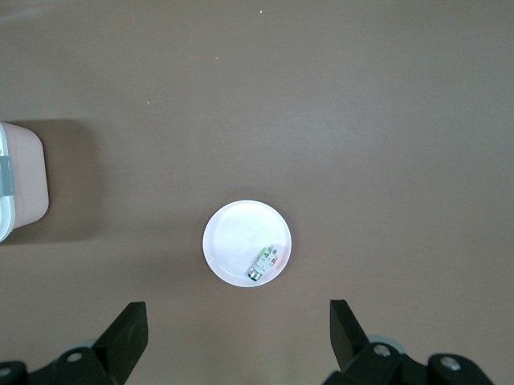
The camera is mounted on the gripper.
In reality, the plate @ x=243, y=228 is 183 mm wide.
